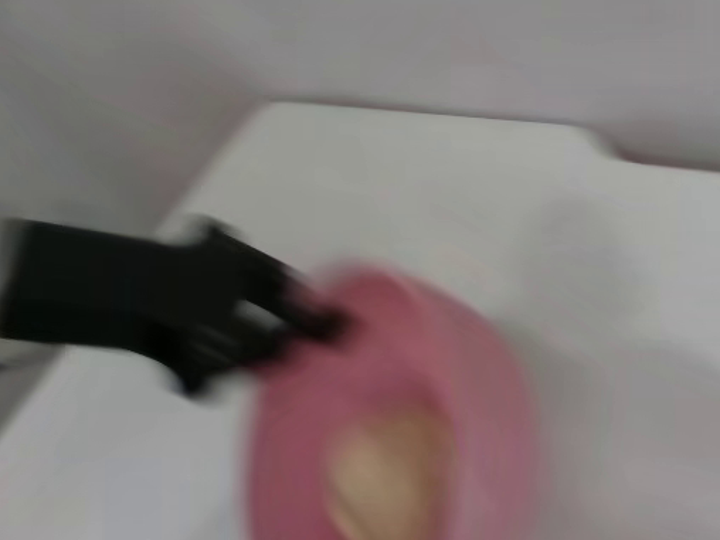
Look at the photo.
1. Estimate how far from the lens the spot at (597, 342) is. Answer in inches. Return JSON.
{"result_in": 17.2}
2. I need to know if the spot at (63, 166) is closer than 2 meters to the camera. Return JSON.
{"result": true}
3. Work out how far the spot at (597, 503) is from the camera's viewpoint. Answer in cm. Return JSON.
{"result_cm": 38.8}
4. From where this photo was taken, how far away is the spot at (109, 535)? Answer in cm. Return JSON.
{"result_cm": 57.3}
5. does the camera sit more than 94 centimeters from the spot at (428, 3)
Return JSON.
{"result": false}
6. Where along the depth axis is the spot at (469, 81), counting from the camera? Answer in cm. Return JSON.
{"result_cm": 54.5}
